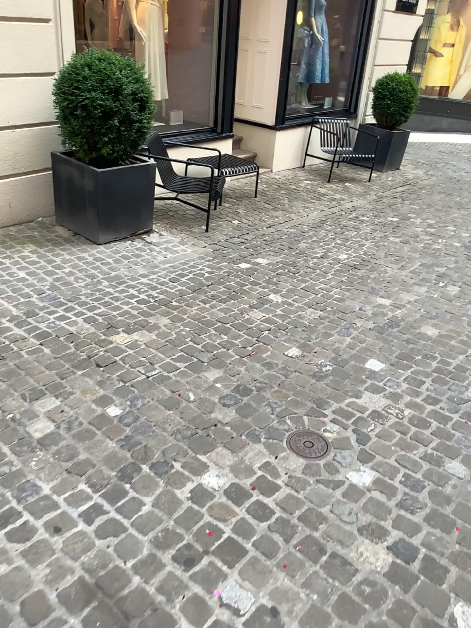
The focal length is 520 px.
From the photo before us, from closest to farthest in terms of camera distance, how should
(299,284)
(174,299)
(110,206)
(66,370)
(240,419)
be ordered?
(240,419) → (66,370) → (174,299) → (299,284) → (110,206)

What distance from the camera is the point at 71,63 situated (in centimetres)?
390

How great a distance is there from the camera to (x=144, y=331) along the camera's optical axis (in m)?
3.03

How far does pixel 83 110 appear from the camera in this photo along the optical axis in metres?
3.85

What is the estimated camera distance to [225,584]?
5.22ft

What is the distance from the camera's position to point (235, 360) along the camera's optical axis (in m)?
2.79

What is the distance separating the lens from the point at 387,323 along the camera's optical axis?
10.7ft

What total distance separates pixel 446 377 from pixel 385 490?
98 cm

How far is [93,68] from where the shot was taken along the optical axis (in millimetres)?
3830

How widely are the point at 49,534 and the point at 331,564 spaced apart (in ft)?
3.04

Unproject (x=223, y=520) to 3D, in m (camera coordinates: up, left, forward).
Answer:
(-0.74, 0.04, 1.81)

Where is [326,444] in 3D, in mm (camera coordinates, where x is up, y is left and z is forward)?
(-575, -386, 2193)

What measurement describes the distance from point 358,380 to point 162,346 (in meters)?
1.07

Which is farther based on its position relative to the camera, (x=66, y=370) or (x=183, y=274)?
(x=183, y=274)

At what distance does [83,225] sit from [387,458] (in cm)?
310

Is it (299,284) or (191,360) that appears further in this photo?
(299,284)

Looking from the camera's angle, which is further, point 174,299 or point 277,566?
point 174,299

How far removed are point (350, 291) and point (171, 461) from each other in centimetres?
209

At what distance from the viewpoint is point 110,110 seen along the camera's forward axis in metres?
3.89

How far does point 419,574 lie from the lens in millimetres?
1641

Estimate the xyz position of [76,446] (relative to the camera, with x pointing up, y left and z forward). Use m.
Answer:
(-0.56, 0.64, 2.11)

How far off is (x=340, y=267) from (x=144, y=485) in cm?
270

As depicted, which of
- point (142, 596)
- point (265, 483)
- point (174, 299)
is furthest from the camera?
point (174, 299)
